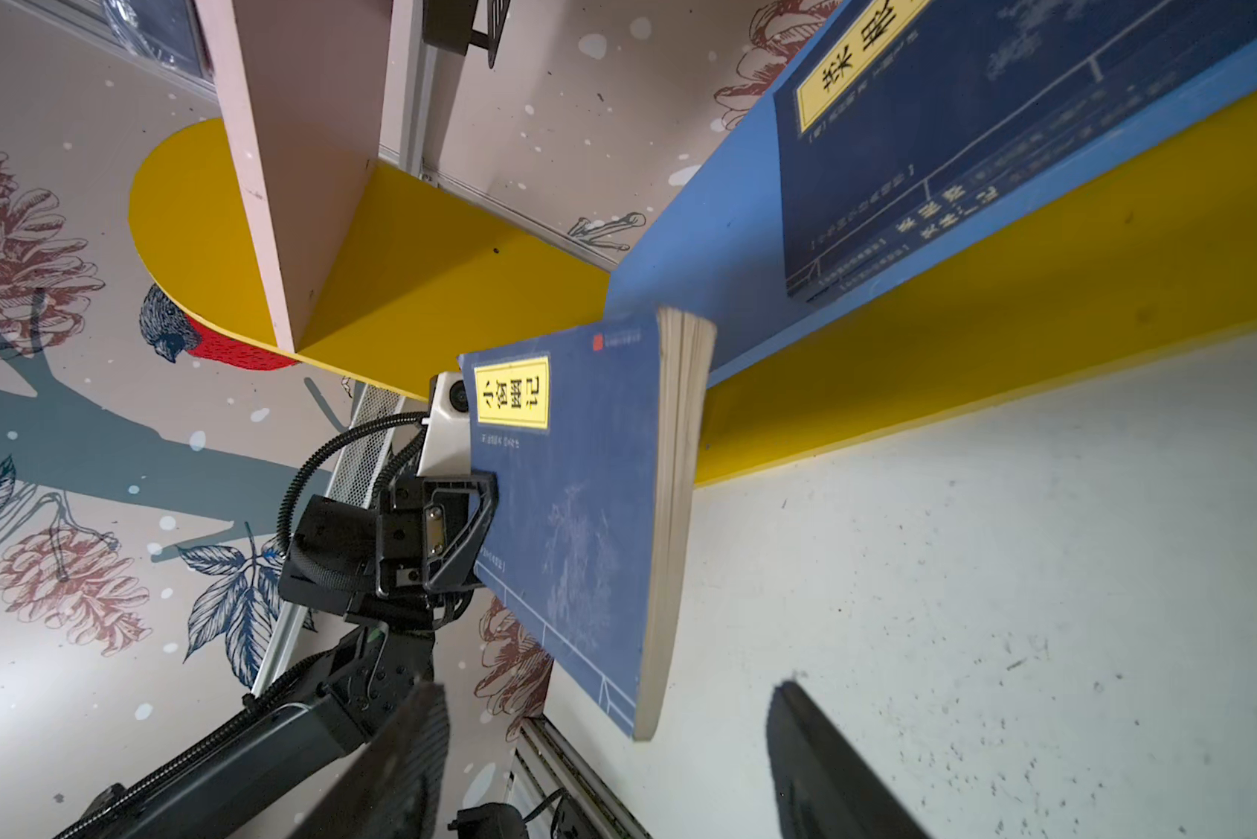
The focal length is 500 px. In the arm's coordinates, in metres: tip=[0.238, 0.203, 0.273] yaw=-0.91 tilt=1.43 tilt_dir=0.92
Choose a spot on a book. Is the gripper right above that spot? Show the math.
Book: pixel (588, 399)
Where the gripper would land: (1235, 826)
Error right in the image ≈ -0.024 m
Error up in the image ≈ 0.109 m
Image right, in the arm's axes = (cos(yaw), sin(yaw)) = (cos(-0.91), sin(-0.91)) = (0.614, -0.790)
Image up, in the arm's axes = (-sin(yaw), cos(yaw)) = (0.790, 0.614)
Move = error right × image right + error up × image up = -0.024 × (0.614, -0.790) + 0.109 × (0.790, 0.614) = (0.071, 0.086) m
Goal = tip + move = (0.238, 0.203) + (0.071, 0.086) = (0.309, 0.289) m
Length of the move = √(0.071² + 0.086²) = 0.112 m
Lined up (within 0.02 m)? 0.112 ≥ 0.02, so no
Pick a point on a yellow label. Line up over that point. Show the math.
Yellow label: pixel (514, 386)
Where the gripper would land: (1235, 826)
Error right in the image ≈ -0.075 m
Error up in the image ≈ 0.160 m
Image right, in the arm's axes = (cos(yaw), sin(yaw)) = (cos(-0.91), sin(-0.91)) = (0.614, -0.790)
Image up, in the arm's axes = (-sin(yaw), cos(yaw)) = (0.790, 0.614)
Move = error right × image right + error up × image up = -0.075 × (0.614, -0.790) + 0.160 × (0.790, 0.614) = (0.080, 0.157) m
Goal = tip + move = (0.238, 0.203) + (0.080, 0.157) = (0.318, 0.360) m
Length of the move = √(0.080² + 0.157²) = 0.176 m
Lined up before the move (within 0.02 m)? 0.176 ≥ 0.02, so no
